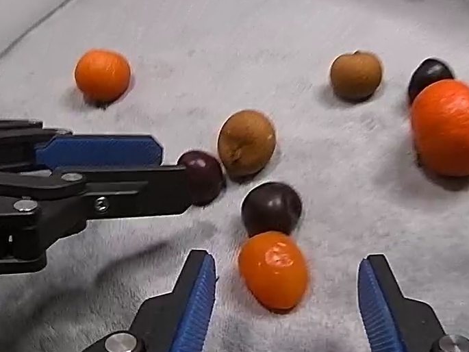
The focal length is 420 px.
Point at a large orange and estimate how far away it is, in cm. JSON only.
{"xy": [448, 118], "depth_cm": 15.5}
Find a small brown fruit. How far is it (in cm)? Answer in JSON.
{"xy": [246, 137], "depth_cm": 18.3}
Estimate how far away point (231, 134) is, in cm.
18.5
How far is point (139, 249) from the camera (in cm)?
17.3
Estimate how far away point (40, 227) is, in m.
0.096
